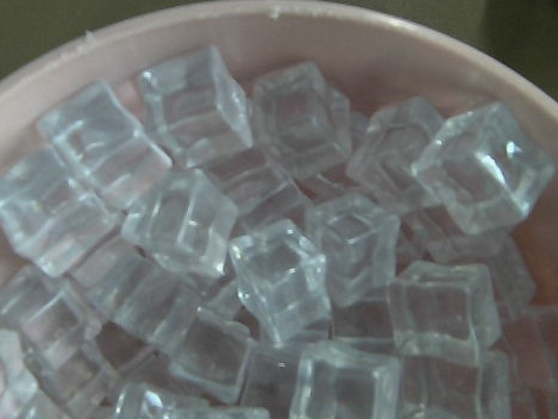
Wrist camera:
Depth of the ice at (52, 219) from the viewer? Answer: Close to 140 mm.
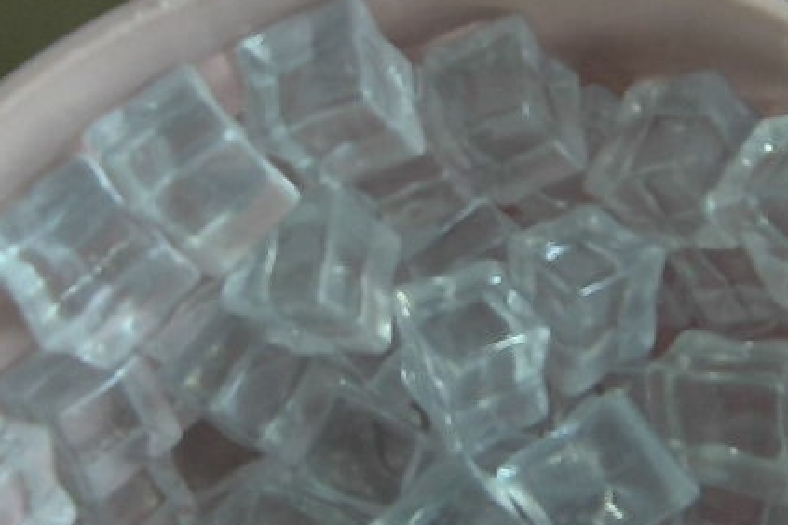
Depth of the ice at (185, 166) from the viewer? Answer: Close to 135 mm.
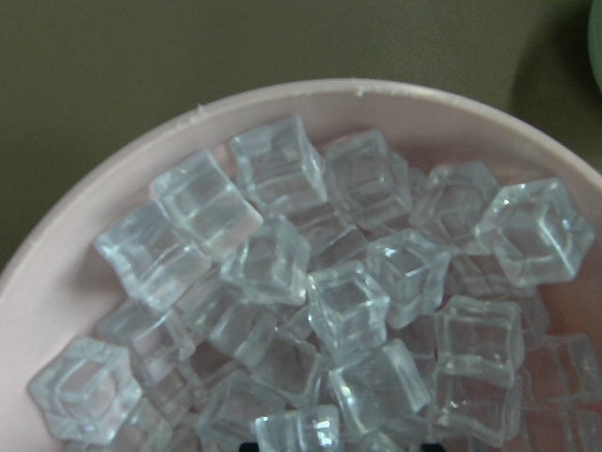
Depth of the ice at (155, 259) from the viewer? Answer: Close to 129 mm.
